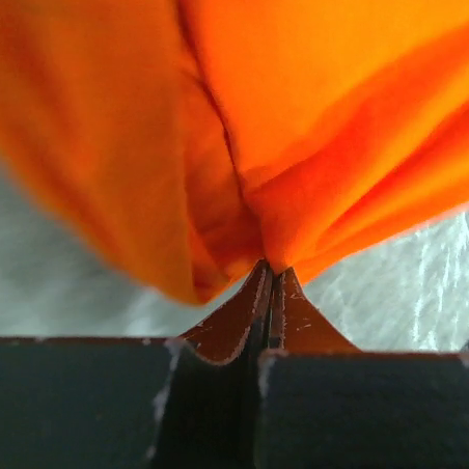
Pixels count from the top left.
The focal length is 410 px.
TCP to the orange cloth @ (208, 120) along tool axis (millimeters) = 30
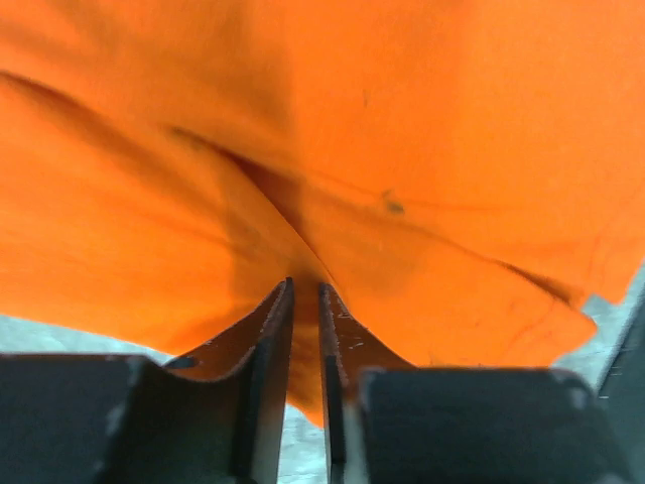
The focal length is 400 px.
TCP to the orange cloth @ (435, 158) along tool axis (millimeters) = 30
